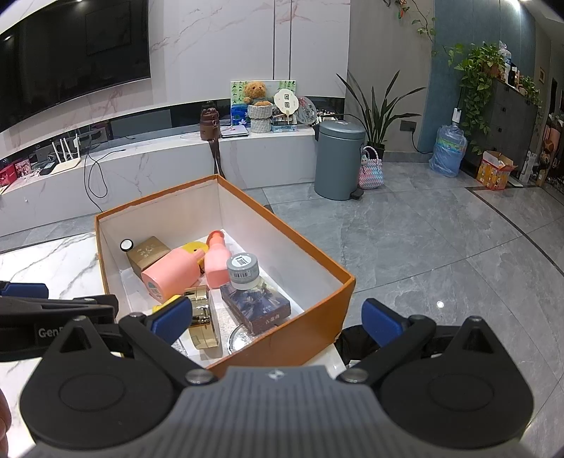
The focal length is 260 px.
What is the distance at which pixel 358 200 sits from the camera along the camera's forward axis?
141.1 cm

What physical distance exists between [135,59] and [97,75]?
0.772ft

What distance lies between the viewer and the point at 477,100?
1.51 m

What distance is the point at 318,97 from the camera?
1516 mm

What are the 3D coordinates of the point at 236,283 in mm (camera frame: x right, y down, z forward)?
(-52, 59, 328)

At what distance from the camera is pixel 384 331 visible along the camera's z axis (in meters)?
0.10

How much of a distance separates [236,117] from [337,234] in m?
0.92

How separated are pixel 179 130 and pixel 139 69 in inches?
19.91

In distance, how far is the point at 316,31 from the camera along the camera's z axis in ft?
4.03

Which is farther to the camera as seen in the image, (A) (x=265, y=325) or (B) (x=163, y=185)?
(B) (x=163, y=185)

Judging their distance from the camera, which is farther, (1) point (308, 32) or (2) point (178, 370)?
(1) point (308, 32)

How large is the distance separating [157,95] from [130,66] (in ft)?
0.87

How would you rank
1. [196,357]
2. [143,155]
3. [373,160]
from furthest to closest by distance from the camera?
1. [373,160]
2. [143,155]
3. [196,357]

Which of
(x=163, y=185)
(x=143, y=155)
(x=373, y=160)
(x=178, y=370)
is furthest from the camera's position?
(x=373, y=160)

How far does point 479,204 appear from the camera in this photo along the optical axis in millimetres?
1476

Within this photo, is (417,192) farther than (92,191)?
Yes

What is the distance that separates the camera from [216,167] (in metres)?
1.36

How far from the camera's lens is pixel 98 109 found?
3.855ft

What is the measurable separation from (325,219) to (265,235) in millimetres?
943

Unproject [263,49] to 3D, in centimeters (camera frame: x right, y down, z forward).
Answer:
(-8.3, -108.2, 125.3)

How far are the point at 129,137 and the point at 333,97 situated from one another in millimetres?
1346

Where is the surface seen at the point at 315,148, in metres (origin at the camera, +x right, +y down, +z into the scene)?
(0.214, -0.505, 1.446)

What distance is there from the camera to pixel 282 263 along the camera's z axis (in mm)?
343
